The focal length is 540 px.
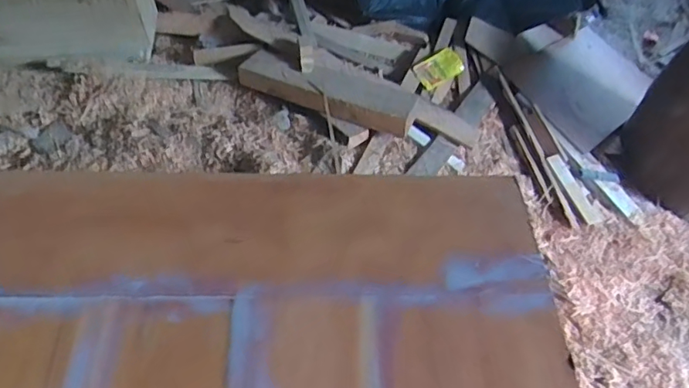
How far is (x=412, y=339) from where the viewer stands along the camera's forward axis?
2.149 feet

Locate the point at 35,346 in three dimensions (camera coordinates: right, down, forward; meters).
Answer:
(-0.363, 0.179, 0.631)

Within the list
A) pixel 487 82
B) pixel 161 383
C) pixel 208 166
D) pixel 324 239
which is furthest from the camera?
pixel 487 82

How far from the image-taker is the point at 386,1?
197.4cm

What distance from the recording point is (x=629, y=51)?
2417 mm

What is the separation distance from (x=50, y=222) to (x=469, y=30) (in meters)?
1.628

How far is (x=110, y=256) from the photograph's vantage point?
737 millimetres

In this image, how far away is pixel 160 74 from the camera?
1731 mm

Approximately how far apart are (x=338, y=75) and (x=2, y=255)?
1.184 metres

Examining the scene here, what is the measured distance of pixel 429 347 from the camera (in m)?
0.650

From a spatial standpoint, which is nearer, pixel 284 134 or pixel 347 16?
pixel 284 134

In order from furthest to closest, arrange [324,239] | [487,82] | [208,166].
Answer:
[487,82], [208,166], [324,239]

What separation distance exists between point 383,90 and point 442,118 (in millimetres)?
206

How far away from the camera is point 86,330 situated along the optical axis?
642 millimetres

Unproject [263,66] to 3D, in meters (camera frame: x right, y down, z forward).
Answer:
(-0.249, -0.395, 1.664)

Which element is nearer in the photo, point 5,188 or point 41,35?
point 5,188

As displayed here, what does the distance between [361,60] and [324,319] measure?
4.511ft

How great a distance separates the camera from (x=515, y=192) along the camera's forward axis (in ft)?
2.608

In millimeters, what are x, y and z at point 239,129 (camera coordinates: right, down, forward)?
(-304, -186, 1555)

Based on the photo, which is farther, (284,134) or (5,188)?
(284,134)

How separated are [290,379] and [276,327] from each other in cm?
6.8

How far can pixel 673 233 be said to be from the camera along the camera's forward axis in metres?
1.800

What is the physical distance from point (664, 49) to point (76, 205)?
260.2cm
